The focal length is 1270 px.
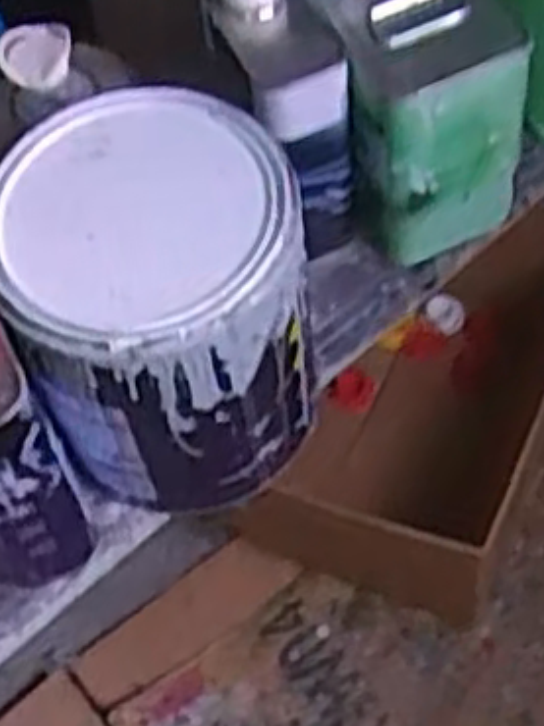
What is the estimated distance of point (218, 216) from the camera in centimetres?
61.4

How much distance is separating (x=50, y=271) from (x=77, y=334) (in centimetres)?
4.6

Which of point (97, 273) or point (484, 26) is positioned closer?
point (97, 273)

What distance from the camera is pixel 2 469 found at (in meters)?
0.63

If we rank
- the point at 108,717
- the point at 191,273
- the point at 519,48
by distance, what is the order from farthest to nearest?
1. the point at 108,717
2. the point at 519,48
3. the point at 191,273

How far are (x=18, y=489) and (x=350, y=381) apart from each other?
0.56m

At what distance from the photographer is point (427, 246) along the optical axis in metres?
0.82

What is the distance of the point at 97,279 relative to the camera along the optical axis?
2.033ft

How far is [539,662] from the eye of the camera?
1.06m

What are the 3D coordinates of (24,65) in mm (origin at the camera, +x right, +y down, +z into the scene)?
(-138, -165, 699)

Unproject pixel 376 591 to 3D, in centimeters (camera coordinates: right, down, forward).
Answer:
(8.9, 19.3, 110.5)

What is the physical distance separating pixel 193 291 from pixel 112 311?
0.130 ft

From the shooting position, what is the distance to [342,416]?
3.838 feet

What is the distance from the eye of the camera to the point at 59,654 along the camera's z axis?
108.3cm

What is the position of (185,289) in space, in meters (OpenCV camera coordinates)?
(-0.041, -0.035, 0.604)

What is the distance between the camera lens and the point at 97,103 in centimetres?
67.0

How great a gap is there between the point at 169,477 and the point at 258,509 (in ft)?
1.29

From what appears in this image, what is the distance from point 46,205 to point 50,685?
0.55 meters

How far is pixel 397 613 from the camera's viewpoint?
43.04 inches

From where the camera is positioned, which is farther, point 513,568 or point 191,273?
point 513,568

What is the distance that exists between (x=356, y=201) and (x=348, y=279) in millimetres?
55

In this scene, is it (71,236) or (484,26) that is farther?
(484,26)

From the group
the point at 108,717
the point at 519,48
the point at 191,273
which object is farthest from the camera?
the point at 108,717
